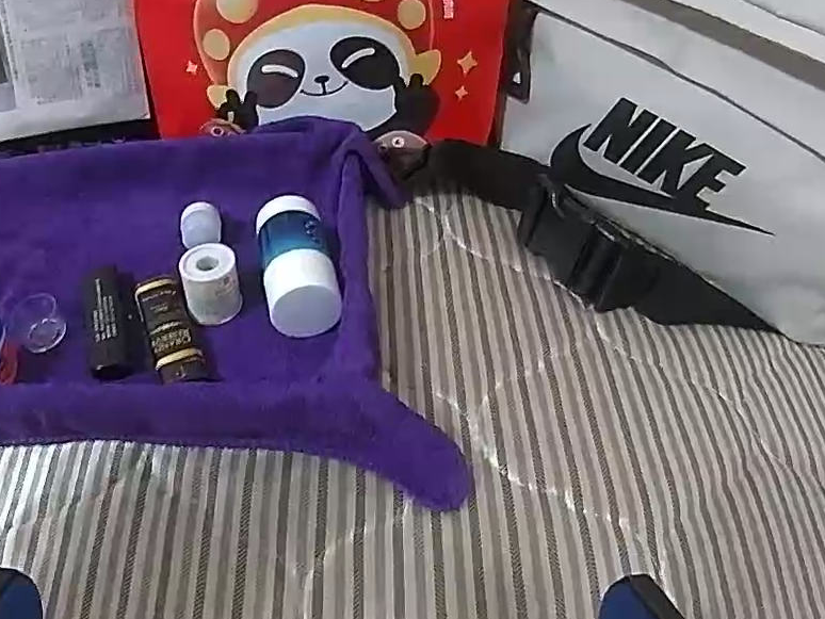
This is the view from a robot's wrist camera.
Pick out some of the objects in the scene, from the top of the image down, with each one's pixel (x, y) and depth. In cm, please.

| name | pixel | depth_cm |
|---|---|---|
| white tape roll | [208, 273] | 31.7 |
| small white bottle | [302, 288] | 30.2 |
| black cylindrical tube | [108, 299] | 33.5 |
| clear round plastic container | [38, 323] | 34.3 |

